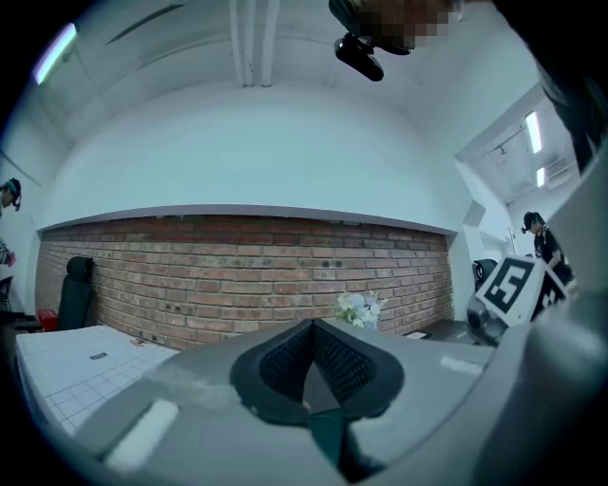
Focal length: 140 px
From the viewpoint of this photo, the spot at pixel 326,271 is 68.7 cm away.
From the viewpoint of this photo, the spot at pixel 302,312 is 61.6 cm away.
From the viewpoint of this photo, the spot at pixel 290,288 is 63.5 cm away.
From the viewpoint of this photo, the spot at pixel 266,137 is 67.4 cm away.
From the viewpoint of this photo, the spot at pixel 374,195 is 69.7 cm away.
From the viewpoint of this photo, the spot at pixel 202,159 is 57.5 cm away.
